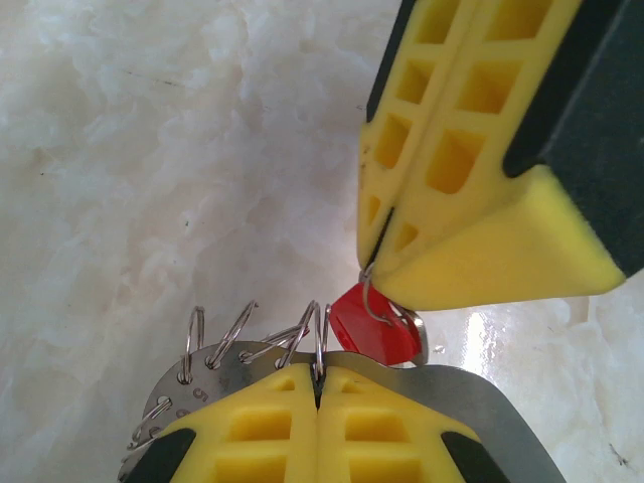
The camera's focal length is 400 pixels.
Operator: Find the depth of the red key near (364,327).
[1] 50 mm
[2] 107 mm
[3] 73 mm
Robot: 2
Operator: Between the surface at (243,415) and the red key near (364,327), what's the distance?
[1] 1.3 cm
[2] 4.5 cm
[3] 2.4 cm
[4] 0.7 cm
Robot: 2
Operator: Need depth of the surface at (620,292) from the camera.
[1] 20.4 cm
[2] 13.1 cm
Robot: 1
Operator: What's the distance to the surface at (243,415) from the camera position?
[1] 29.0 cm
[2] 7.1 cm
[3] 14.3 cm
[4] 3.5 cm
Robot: 2
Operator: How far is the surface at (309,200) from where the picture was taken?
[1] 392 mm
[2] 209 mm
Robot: 2
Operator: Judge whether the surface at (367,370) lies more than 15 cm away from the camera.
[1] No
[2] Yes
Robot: 1
